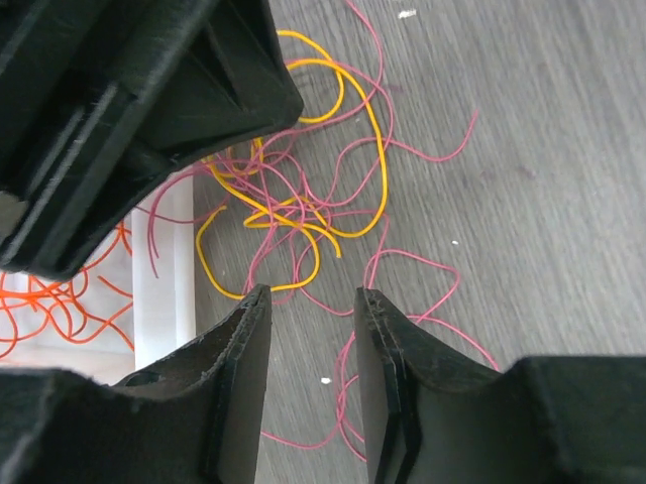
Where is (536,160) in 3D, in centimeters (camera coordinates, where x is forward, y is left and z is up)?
(18.8, -9.3, 3.5)

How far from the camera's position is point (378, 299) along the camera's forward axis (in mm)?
130

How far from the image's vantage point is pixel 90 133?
100mm

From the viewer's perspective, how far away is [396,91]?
0.21 meters

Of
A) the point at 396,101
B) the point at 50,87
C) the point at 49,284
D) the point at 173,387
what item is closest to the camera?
the point at 173,387

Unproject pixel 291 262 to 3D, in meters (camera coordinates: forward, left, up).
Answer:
(0.232, 0.017, -0.011)

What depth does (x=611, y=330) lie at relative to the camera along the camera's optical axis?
0.590 feet

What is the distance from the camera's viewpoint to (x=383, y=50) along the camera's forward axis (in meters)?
0.21

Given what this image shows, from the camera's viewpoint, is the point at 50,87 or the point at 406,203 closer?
the point at 50,87

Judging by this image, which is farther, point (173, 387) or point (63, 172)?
point (63, 172)

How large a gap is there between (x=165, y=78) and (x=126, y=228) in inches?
7.07

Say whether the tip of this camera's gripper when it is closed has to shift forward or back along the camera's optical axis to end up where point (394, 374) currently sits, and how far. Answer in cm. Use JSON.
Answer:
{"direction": "back", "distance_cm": 7.2}

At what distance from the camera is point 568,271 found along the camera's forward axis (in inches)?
7.27

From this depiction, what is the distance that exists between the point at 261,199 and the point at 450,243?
101 mm

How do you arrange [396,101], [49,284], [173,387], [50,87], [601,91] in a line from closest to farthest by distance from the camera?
[173,387] < [50,87] < [601,91] < [396,101] < [49,284]

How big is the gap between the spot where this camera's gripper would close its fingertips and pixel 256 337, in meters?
0.05

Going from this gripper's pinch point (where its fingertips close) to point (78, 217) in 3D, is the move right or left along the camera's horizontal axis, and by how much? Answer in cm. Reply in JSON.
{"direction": "left", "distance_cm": 5.7}

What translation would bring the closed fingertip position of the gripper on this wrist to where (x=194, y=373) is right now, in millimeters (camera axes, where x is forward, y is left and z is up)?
(-72, 21, -5)

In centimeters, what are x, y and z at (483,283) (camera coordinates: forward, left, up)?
(19.7, -7.3, -1.9)

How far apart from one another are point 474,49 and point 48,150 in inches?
6.90

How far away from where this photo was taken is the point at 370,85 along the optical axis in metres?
0.21

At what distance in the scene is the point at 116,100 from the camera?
0.338ft

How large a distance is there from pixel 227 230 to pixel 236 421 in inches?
6.94

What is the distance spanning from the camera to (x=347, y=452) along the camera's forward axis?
224 mm

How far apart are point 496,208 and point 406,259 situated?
0.154 feet

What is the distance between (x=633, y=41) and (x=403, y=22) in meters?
0.10

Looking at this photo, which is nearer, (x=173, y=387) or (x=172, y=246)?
(x=173, y=387)
